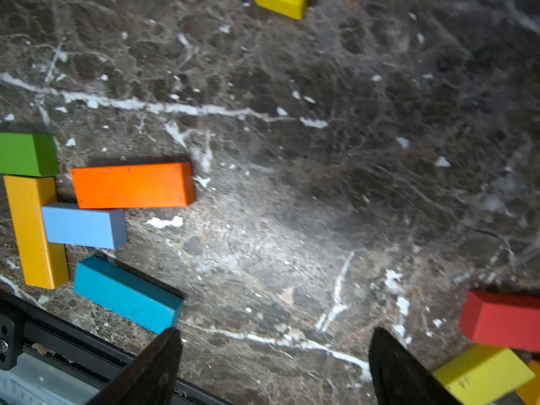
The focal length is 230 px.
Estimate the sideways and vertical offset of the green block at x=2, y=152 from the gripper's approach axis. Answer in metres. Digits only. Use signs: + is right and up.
(-0.204, 0.046)
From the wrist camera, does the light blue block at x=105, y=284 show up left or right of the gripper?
left
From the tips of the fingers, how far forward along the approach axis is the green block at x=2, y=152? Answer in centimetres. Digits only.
10.5
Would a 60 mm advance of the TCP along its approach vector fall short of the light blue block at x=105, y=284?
yes
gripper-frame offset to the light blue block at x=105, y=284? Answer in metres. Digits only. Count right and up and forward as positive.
(-0.139, -0.050, 0.077)
